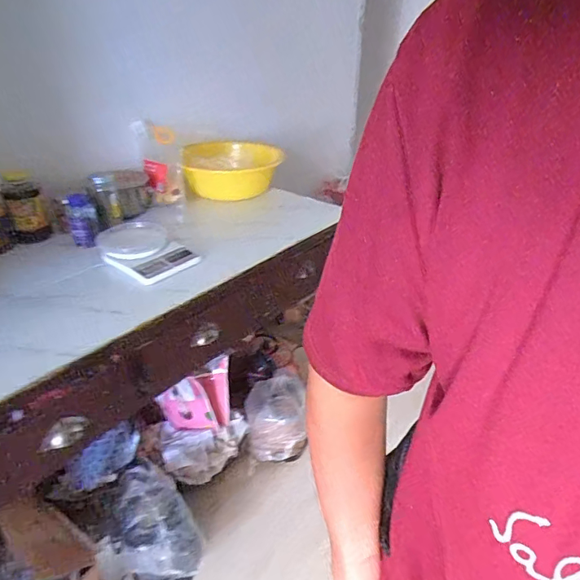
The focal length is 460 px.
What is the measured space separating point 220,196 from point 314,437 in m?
1.08

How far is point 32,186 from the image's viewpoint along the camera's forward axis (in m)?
1.07

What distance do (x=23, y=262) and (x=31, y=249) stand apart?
0.08m

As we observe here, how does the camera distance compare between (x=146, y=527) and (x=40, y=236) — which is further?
(x=40, y=236)

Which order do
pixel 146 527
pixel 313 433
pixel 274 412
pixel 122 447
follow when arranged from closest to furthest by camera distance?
pixel 313 433, pixel 146 527, pixel 122 447, pixel 274 412

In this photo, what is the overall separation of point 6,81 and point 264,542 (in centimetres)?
134.3

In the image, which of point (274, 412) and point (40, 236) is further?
point (274, 412)

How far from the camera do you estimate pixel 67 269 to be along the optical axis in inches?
39.55

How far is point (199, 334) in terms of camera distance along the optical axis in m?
0.98

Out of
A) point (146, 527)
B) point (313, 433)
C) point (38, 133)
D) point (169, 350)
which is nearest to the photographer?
point (313, 433)

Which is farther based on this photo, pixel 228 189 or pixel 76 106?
pixel 228 189

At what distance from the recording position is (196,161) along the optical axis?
1370 mm

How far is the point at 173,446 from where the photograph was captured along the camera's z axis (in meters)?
1.34

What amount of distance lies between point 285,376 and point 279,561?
1.867 ft

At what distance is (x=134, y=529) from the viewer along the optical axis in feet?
3.46

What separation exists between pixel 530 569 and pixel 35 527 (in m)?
1.26

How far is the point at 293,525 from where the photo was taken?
4.644 feet

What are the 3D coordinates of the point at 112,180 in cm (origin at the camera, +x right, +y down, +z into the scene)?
(-45.5, -28.1, 117.4)

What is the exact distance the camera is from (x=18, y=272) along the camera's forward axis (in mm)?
979

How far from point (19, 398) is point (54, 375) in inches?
2.35

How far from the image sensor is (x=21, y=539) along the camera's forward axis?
1062mm

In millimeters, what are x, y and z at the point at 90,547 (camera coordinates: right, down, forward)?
(-484, 624, 1110)

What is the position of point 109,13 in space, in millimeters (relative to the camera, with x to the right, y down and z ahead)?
(-259, -397, 657)
